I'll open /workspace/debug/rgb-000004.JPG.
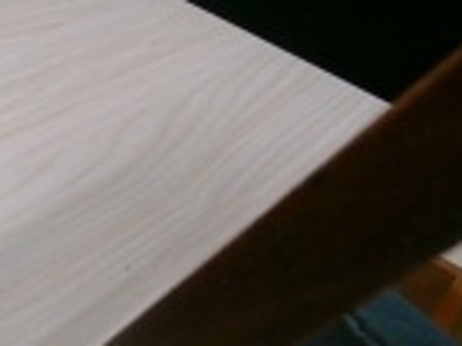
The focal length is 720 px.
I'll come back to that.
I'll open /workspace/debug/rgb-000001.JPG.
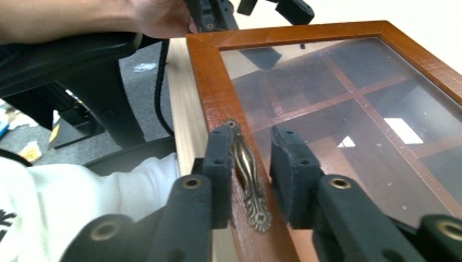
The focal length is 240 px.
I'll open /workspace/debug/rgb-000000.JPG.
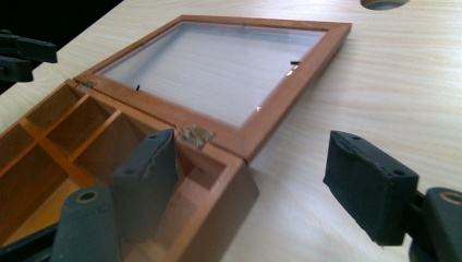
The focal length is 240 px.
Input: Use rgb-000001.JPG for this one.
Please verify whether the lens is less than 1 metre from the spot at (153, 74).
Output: no
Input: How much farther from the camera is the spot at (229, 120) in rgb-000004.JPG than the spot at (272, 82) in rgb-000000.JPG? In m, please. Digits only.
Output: 0.243
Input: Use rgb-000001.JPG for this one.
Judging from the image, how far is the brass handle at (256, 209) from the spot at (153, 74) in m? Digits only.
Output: 1.603
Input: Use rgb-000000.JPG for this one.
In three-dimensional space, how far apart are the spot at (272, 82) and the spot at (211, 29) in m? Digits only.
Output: 0.162
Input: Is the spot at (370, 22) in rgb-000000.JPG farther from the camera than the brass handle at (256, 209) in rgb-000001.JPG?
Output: yes
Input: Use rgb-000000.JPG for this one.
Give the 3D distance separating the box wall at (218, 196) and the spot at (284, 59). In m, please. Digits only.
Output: 0.188
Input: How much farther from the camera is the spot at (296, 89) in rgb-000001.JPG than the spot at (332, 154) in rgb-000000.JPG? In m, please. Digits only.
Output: 0.093
